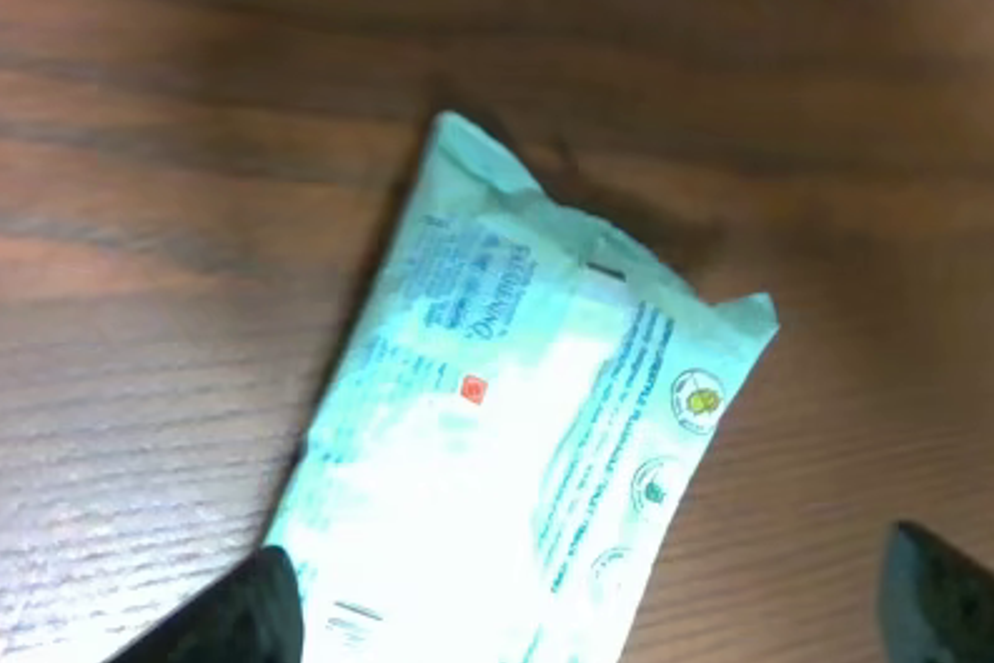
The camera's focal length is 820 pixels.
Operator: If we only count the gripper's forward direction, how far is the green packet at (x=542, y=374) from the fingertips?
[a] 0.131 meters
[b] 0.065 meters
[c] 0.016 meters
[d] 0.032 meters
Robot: b
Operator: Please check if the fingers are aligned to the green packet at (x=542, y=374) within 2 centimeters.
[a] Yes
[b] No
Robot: a
